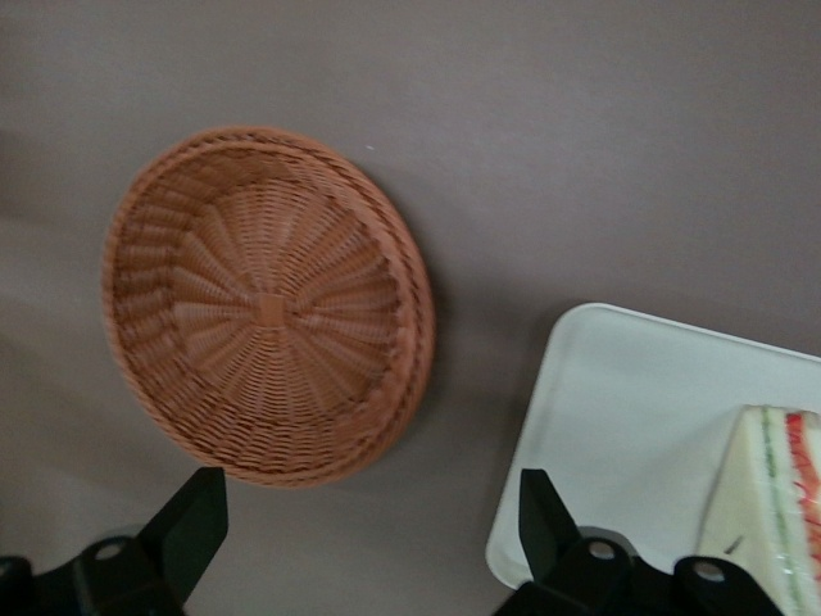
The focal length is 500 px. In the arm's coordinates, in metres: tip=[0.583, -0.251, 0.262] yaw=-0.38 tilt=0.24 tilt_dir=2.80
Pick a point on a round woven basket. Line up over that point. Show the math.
Round woven basket: at (270, 302)
Spot straight below the gripper: (472, 325)
Gap right in the image ≈ -0.176 m
Gap up in the image ≈ 0.017 m
Image right, in the arm's axes = (cos(yaw), sin(yaw)) = (cos(-0.38), sin(-0.38)) = (0.929, -0.371)
Image up, in the arm's axes = (-sin(yaw), cos(yaw)) = (0.371, 0.929)
Move = gap right × image right + gap up × image up = -0.176 × (0.929, -0.371) + 0.017 × (0.371, 0.929) = (-0.157, 0.081) m
Target = tip + move = (0.583, -0.251) + (-0.157, 0.081) = (0.426, -0.170) m
Length of the move = √((-0.157)² + 0.081²) = 0.177 m
Lined up before moving (within 0.02 m)? 0.177 ≥ 0.02, so no
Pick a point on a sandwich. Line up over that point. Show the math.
Sandwich: at (770, 507)
Spot straight below the gripper: (472, 325)
Gap right in the image ≈ 0.207 m
Gap up in the image ≈ -0.108 m
Image right, in the arm's axes = (cos(yaw), sin(yaw)) = (cos(-0.38), sin(-0.38)) = (0.929, -0.371)
Image up, in the arm's axes = (-sin(yaw), cos(yaw)) = (0.371, 0.929)
Move = gap right × image right + gap up × image up = 0.207 × (0.929, -0.371) + (-0.108) × (0.371, 0.929) = (0.152, -0.177) m
Target = tip + move = (0.583, -0.251) + (0.152, -0.177) = (0.735, -0.428) m
Length of the move = √(0.152² + (-0.177)²) = 0.233 m
Lined up before moving (within 0.02 m)? 0.233 ≥ 0.02, so no
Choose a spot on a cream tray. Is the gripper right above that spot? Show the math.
Cream tray: at (629, 411)
Spot straight below the gripper: (472, 325)
Gap right in the image ≈ 0.125 m
Gap up in the image ≈ -0.065 m
Image right, in the arm's axes = (cos(yaw), sin(yaw)) = (cos(-0.38), sin(-0.38)) = (0.929, -0.371)
Image up, in the arm's axes = (-sin(yaw), cos(yaw)) = (0.371, 0.929)
Move = gap right × image right + gap up × image up = 0.125 × (0.929, -0.371) + (-0.065) × (0.371, 0.929) = (0.092, -0.107) m
Target = tip + move = (0.583, -0.251) + (0.092, -0.107) = (0.675, -0.358) m
Length of the move = √(0.092² + (-0.107)²) = 0.141 m
Lined up (within 0.02 m)? 0.141 ≥ 0.02, so no
